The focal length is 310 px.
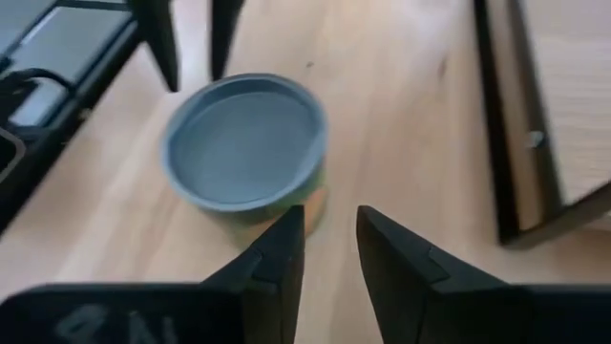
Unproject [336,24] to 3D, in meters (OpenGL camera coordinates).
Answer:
(0.025, 0.114, -0.241)

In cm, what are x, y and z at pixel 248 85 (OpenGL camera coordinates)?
(-2.4, 3.7, -13.3)

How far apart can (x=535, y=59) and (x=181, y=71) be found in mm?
215

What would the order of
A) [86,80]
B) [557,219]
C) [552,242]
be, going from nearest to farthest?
[557,219] → [552,242] → [86,80]

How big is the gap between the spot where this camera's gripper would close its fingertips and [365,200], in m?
0.058

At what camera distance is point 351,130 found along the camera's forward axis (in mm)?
187

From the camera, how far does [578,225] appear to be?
0.350 feet

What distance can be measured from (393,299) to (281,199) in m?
0.047

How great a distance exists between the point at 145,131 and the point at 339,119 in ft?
0.406

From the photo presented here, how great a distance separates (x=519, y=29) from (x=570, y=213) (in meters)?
0.105

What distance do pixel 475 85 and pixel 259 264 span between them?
191 mm

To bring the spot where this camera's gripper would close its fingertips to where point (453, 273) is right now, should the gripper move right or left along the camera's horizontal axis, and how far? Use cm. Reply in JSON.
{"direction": "right", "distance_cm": 2.0}

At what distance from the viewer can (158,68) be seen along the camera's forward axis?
0.502 ft

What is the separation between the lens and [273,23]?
0.247m

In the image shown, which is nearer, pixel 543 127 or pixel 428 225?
pixel 543 127

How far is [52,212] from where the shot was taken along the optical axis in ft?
0.575

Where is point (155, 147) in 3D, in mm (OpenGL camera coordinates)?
(-92, 15, -192)

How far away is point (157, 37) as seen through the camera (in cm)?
14.5

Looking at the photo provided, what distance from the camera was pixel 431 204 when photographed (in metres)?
0.159

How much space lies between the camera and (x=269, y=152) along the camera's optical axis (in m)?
0.117

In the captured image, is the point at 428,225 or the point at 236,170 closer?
the point at 236,170

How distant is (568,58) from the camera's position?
143 millimetres

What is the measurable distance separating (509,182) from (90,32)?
321 millimetres

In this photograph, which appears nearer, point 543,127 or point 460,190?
point 543,127

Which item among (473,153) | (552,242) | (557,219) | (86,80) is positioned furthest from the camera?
(86,80)

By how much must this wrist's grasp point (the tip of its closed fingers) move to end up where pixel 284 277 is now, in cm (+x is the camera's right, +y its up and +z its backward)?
(-1.5, -0.3, 4.6)

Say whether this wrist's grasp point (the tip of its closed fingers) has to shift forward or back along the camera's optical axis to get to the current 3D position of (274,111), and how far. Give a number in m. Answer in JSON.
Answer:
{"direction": "forward", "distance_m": 0.018}
